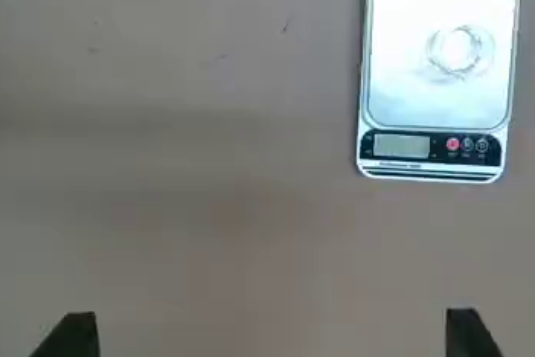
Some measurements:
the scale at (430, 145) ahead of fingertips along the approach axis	16.8 in.
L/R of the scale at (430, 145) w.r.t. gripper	Right.
